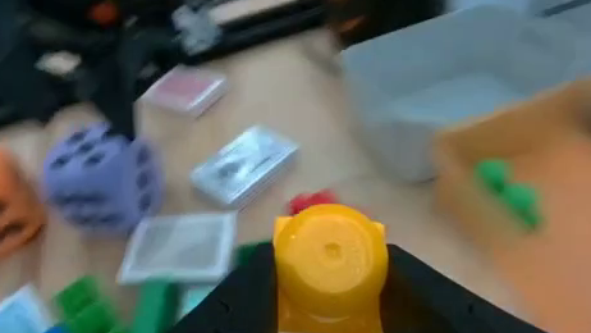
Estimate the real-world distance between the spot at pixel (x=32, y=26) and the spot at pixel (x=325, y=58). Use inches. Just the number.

15.4

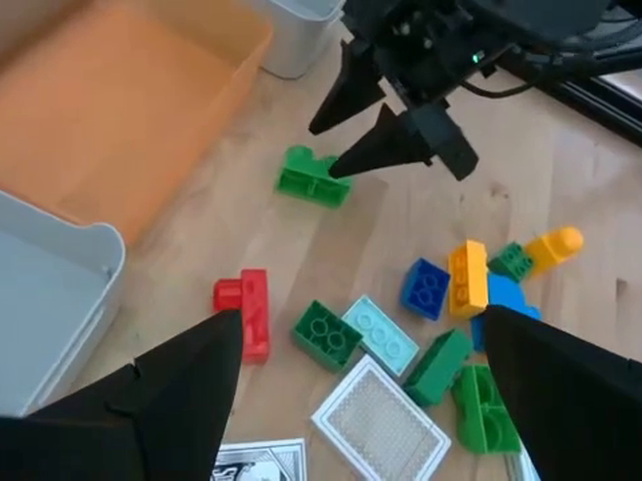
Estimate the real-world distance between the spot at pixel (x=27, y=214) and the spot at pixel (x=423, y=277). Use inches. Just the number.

11.6

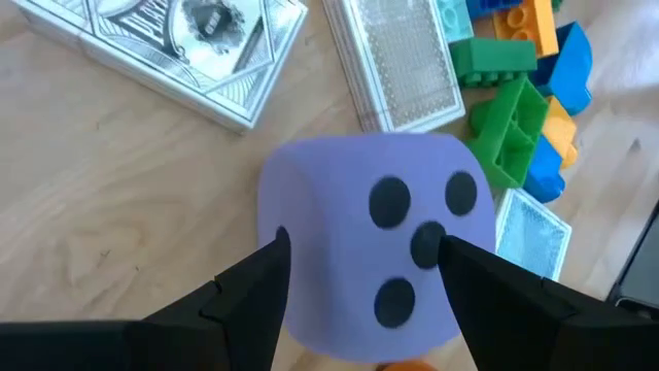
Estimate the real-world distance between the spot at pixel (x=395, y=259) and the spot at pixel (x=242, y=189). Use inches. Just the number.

3.5

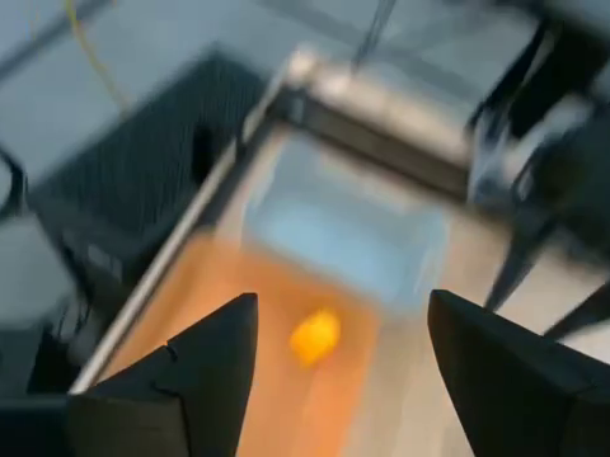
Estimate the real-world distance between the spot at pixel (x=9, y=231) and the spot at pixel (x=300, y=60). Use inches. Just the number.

42.3

